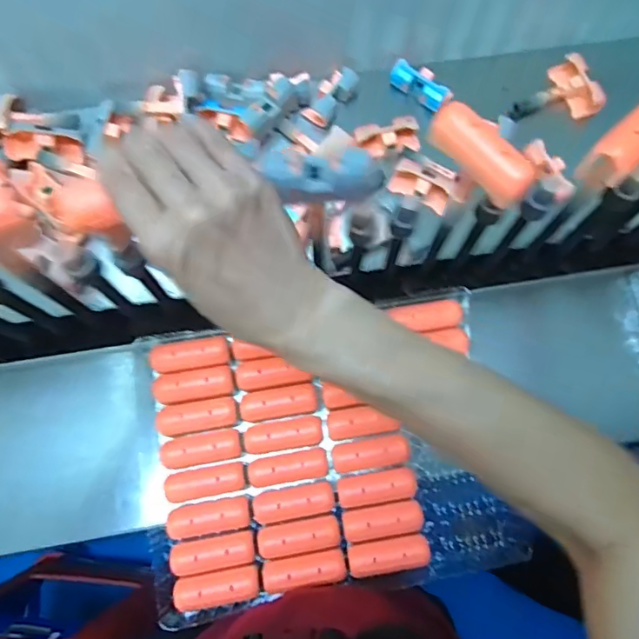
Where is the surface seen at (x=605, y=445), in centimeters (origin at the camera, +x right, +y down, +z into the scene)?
(15.6, 6.9, 27.4)

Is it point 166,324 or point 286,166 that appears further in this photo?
point 166,324

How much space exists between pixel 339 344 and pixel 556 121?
532mm

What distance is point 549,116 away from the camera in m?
0.645

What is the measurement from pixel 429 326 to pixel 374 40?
359 millimetres

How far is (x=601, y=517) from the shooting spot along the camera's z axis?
26.6 centimetres

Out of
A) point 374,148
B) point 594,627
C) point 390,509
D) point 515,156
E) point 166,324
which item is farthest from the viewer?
point 374,148

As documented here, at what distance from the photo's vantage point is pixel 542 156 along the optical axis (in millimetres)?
604

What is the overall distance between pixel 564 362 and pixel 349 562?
49.8 cm

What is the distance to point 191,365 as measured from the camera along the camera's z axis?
0.526 m

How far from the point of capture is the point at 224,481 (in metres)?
0.488

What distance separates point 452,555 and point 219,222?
1.323ft

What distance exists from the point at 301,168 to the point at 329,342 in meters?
0.133

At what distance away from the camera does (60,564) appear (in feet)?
3.674

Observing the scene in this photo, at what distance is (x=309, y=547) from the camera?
1.574ft

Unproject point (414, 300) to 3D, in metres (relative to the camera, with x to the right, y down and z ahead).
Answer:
(0.102, -0.020, 0.553)

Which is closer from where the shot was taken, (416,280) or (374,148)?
(416,280)

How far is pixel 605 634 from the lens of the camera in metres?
0.245

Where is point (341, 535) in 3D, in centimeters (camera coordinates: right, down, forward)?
(2.0, 20.6, 48.4)

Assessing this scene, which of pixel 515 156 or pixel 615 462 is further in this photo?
pixel 515 156

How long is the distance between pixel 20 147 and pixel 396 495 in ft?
1.813

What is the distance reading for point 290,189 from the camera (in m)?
0.345

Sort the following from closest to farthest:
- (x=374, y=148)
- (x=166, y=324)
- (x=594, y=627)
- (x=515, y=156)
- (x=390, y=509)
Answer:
(x=594, y=627)
(x=515, y=156)
(x=390, y=509)
(x=166, y=324)
(x=374, y=148)
